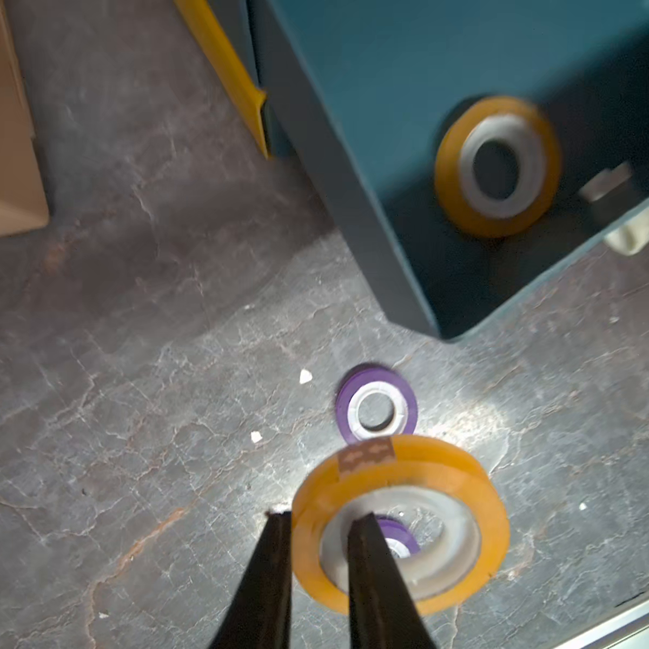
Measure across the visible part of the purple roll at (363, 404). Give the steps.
True size ~ 5.2 cm
Endpoints: (335, 410), (414, 395)
Size in pixels = sqrt((414 - 335)**2 + (410 - 395)**2) = 80 px
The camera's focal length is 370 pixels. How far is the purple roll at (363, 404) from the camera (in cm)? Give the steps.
Distance = focal length * true size / size in pixels = 370 * 5.2 / 80 = 24.1 cm
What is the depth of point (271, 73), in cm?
12.3
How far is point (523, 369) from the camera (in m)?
0.251
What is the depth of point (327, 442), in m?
0.241
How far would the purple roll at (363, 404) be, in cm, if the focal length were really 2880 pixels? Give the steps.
Distance = focal length * true size / size in pixels = 2880 * 5.2 / 80 = 187.2 cm
